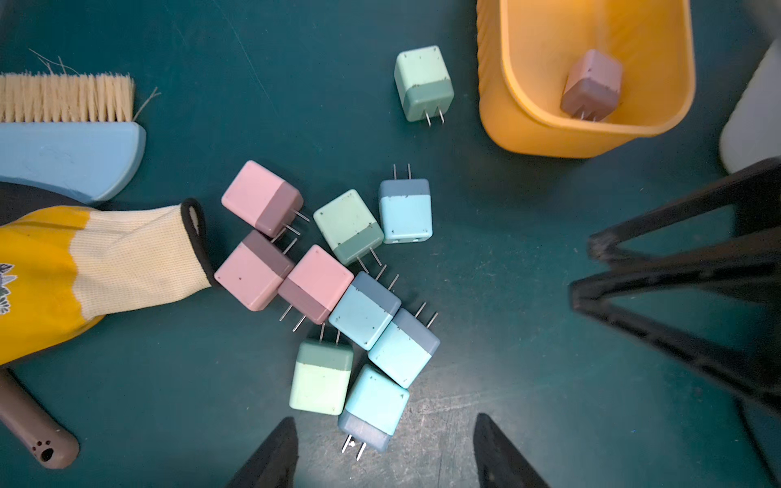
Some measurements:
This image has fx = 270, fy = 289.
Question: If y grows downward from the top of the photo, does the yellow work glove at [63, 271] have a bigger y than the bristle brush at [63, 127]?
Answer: yes

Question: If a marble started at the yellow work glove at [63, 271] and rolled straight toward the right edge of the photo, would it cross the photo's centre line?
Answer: yes

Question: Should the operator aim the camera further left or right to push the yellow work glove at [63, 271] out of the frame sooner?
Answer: right

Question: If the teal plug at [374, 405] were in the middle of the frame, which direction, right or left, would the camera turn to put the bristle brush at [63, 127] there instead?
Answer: left

